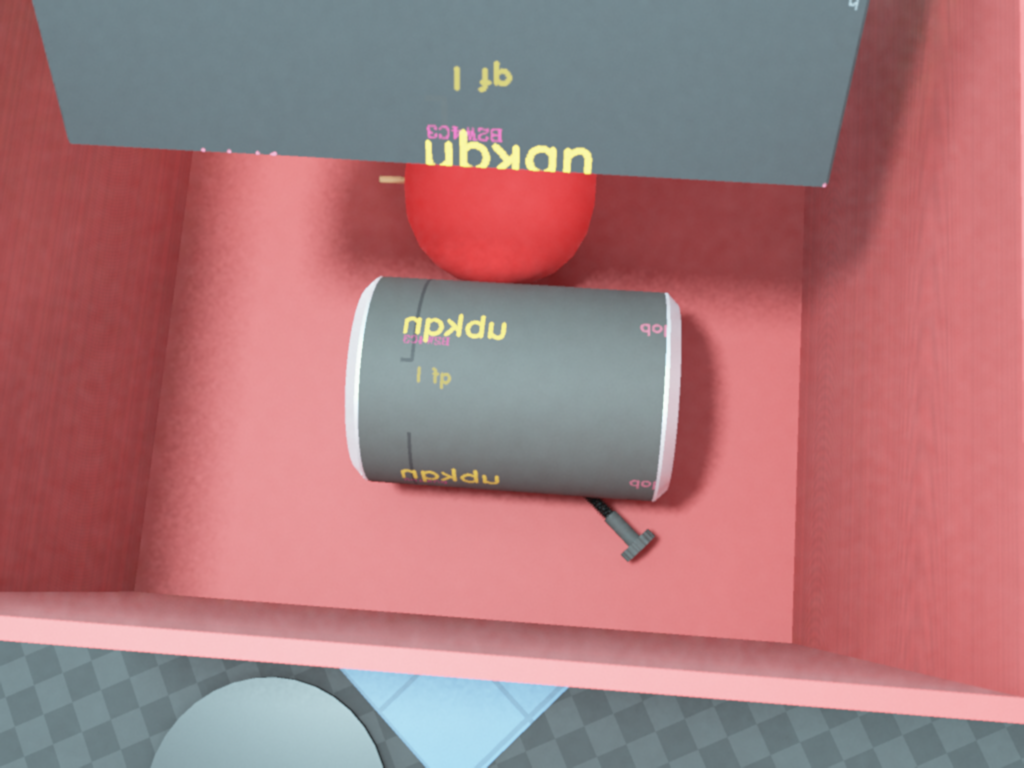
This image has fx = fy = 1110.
Operator: Is the bolt @ (621,528) out past 200 mm from the camera? Reply YES or NO.
Robot: YES.
Operator: Depth to the can @ (514,387), please. A rough figure will do.
Robot: 361 mm or so.
Operator: From the camera, how far is the spot at (386,216)? A rough figure will do.
Robot: Roughly 452 mm from the viewpoint.
Operator: Work out how far the spot at (158,749) is from the camera's viewpoint. A rough figure will do.
Robot: The spot at (158,749) sits about 417 mm away.
Operator: Camera distance of the spot at (904,176)? A rough figure will do.
Robot: The camera is 301 mm from the spot at (904,176).
